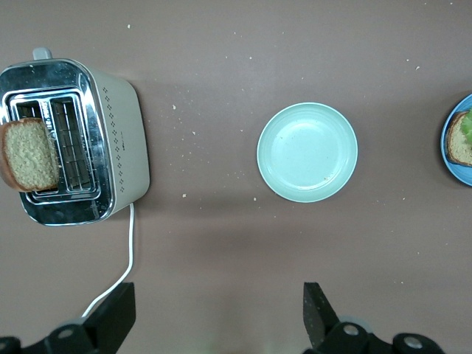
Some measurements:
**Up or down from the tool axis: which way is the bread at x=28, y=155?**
Up

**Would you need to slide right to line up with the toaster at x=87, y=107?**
Nope

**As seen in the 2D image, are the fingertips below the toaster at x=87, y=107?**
Yep

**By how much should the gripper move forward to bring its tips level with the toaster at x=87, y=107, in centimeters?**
26.0 cm

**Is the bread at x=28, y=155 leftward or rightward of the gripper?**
Left

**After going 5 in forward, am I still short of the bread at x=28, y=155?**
Yep

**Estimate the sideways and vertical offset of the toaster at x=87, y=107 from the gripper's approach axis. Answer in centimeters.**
Left by 20.9 cm; up by 14.5 cm

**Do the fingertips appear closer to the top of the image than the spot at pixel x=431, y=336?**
Yep

